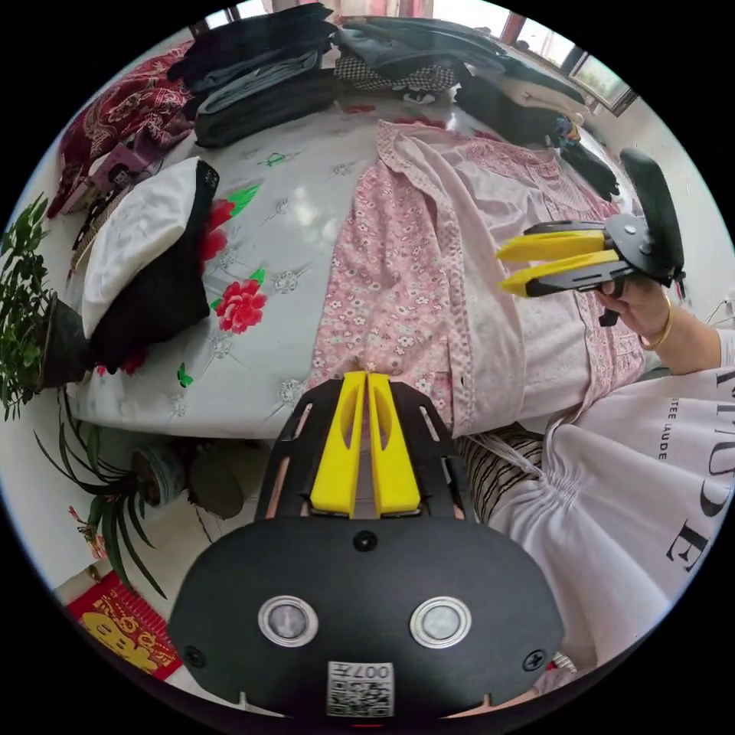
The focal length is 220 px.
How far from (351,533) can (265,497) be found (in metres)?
0.032

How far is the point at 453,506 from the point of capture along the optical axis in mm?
59

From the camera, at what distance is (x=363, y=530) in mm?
48

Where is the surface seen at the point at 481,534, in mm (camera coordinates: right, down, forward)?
(31, 45, 46)

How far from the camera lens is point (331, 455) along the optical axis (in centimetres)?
7.4

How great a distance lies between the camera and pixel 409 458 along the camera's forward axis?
7.5 centimetres

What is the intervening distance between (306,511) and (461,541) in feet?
0.154

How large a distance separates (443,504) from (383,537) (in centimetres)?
2.4

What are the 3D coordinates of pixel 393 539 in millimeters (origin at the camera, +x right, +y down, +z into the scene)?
(6, 43, 46)

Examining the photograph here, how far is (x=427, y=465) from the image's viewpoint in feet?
0.234

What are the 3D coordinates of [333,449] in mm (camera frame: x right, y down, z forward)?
(-14, 28, 76)

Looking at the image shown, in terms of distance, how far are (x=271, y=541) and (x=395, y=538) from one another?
33 mm

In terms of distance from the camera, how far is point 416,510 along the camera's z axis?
0.061 metres

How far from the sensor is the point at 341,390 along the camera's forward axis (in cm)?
10.5

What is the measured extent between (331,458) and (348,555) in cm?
3.5

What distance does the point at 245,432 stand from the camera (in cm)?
19.4

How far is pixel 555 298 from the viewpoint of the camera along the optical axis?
214 mm
